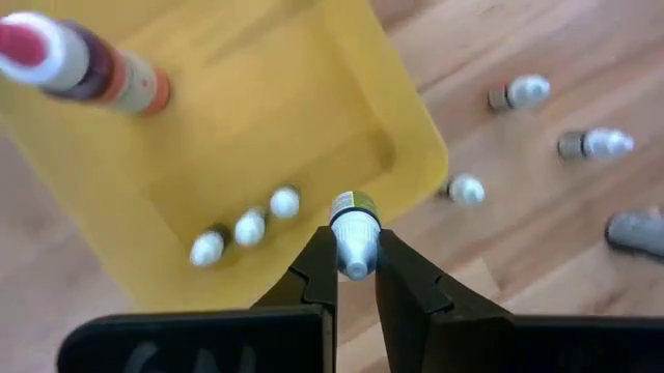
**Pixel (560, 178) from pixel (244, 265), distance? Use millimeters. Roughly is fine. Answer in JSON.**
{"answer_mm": 249}

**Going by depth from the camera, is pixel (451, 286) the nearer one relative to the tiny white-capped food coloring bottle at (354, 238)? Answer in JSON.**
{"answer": true}

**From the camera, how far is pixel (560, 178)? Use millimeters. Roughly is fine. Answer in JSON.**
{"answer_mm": 258}

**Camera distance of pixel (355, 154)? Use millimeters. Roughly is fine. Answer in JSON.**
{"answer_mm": 241}

